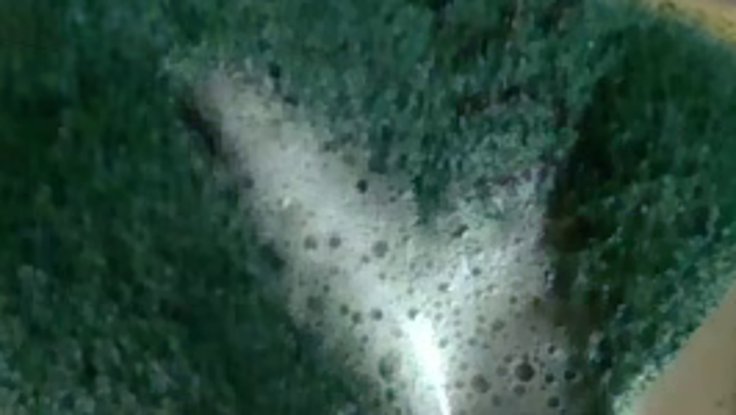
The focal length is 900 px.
- Could you tell me how far apart point (x=726, y=388) and point (x=62, y=156) really are? Report lengths in millimetres.
- 106 mm
- Say which is nearer to the lens: point (x=507, y=333) or point (x=726, y=388).
- Point (x=507, y=333)
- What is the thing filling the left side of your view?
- It is a dark green, rough-textured thing that looks like a scouring pad or sponge.
- How far apart are the soapy green sponge located at (x=355, y=272) and point (x=507, y=333) in real space, point to point? Report lengths in millimetres.
- 14 mm
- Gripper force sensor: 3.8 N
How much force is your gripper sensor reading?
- 3.8 N
- Using depth, how far is point (x=682, y=148) from point (x=305, y=347)? Report lengths in millimetres.
- 34 mm
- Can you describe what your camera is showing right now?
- I see a blurry close-up of a rough, dark green surface with a whitish, foamy-looking patch full of small round bubbles or spots, and some tan at the right-hand corners.
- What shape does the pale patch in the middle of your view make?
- It makes a rough V shape, with two arms joining toward the bottom.
